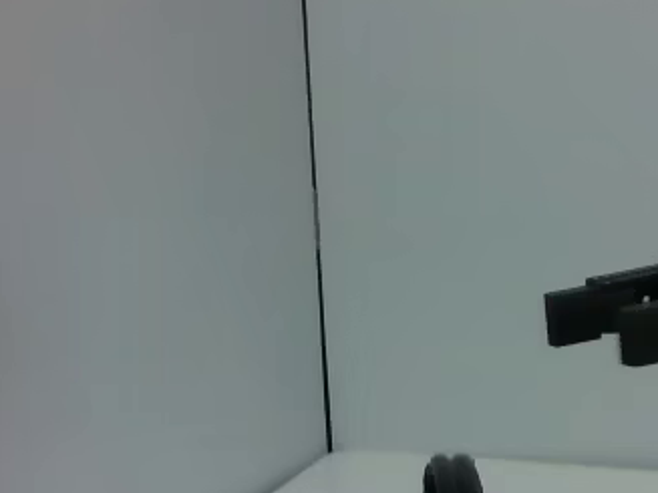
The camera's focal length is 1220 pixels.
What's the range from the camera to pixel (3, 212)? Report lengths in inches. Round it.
24
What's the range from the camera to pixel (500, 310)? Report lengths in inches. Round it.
35
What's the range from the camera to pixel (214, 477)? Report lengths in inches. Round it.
31
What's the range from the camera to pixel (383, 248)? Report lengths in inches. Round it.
36
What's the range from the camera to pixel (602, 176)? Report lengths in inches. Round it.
33
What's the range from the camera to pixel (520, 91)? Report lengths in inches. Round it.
34
